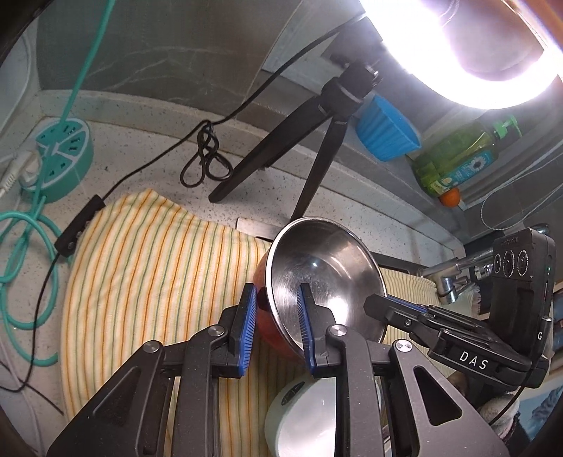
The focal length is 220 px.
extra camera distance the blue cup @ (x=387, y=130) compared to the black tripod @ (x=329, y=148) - 0.084 m.
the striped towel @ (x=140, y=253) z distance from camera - 0.156 m.
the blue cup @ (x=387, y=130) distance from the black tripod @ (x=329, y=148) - 0.160 m.
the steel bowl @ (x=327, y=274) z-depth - 0.180 m.
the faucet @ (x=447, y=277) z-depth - 0.331 m.
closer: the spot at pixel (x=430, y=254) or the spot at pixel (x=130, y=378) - The spot at pixel (x=130, y=378).
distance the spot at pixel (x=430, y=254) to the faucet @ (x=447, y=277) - 0.153 m.
